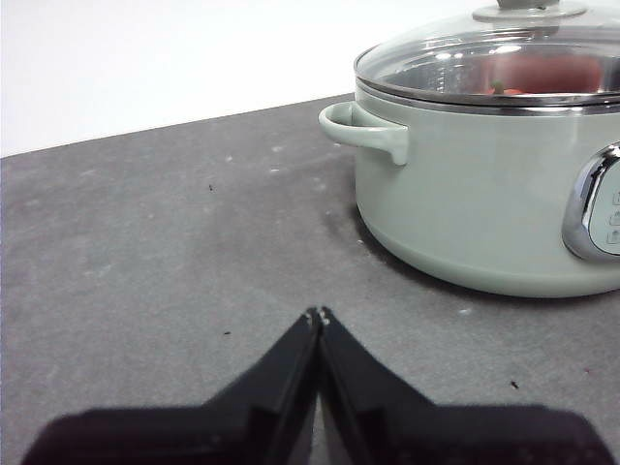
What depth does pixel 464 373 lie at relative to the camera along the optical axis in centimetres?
26.2

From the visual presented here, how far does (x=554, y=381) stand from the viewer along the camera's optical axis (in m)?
0.250

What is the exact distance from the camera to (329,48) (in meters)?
0.776

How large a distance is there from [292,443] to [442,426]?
1.70 inches

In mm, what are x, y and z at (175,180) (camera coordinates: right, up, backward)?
(-175, 65, -546)

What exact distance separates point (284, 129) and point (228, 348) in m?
0.436

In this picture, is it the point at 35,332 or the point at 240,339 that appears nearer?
the point at 240,339

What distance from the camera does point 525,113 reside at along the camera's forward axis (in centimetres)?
22.5

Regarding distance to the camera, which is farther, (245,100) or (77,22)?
(245,100)

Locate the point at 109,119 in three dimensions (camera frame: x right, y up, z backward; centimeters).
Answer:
(-33.9, 18.6, -72.4)

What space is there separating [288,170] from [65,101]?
412 millimetres

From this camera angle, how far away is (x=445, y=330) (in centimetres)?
29.2

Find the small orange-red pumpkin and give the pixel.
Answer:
[542, 77]

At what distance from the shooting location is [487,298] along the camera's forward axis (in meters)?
0.311

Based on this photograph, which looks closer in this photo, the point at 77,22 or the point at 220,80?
the point at 77,22

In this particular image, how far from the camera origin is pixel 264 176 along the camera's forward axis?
1.734ft

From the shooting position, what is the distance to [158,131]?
726mm

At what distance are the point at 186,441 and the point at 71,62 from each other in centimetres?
76.8
